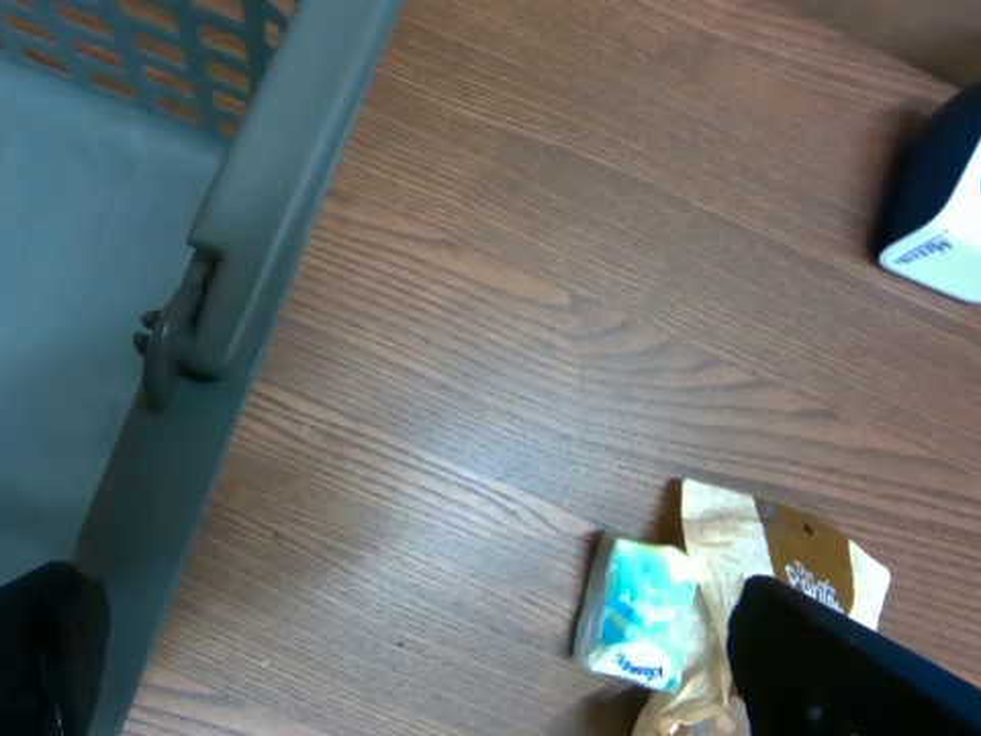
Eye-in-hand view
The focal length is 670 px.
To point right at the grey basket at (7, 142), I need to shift 21.4 cm to the left and 2.7 cm up.
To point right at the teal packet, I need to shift 12.1 cm to the right and 20.2 cm down.
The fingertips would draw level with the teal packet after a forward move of 18.5 cm.
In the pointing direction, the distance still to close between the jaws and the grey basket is 29.5 cm.
